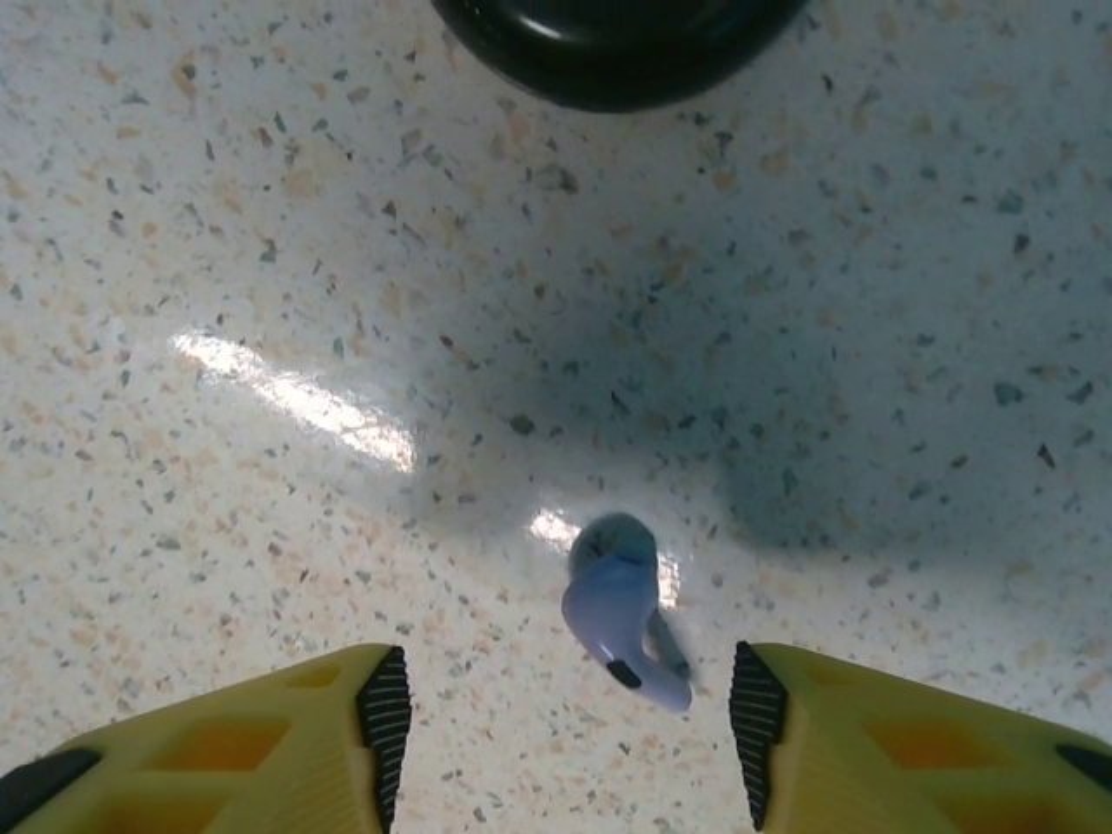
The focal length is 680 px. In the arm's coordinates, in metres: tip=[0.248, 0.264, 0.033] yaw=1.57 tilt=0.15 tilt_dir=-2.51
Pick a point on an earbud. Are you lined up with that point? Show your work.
Earbud: at (608, 607)
Where the gripper would land: (575, 624)
Error right in the image ≈ 0.005 m
Error up in the image ≈ 0.003 m
Image right, in the arm's axes = (cos(yaw), sin(yaw)) = (cos(1.57), sin(1.57)) = (0.001, 1.000)
Image up, in the arm's axes = (-sin(yaw), cos(yaw)) = (-1.000, 0.001)
Move = error right × image right + error up × image up = 0.005 × (0.001, 1.000) + 0.003 × (-1.000, 0.001) = (-0.003, 0.005) m
Goal = tip + move = (0.248, 0.264) + (-0.003, 0.005) = (0.245, 0.269) m
Distance to move = √((-0.003)² + 0.005²) = 0.006 m
Lined up (within 0.02 m)? 0.006 < 0.02, so yes
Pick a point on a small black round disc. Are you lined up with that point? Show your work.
Small black round disc: at (581, 52)
Where the gripper would land: (575, 624)
Error right in the image ≈ 0.001 m
Error up in the image ≈ 0.077 m
Image right, in the arm's axes = (cos(yaw), sin(yaw)) = (cos(1.57), sin(1.57)) = (0.001, 1.000)
Image up, in the arm's axes = (-sin(yaw), cos(yaw)) = (-1.000, 0.001)
Move = error right × image right + error up × image up = 0.001 × (0.001, 1.000) + 0.077 × (-1.000, 0.001) = (-0.077, 0.001) m
Goal = tip + move = (0.248, 0.264) + (-0.077, 0.001) = (0.171, 0.265) m
Distance to move = √((-0.077)² + 0.001²) = 0.077 m
Lined up (within 0.02 m)? 0.077 ≥ 0.02, so no
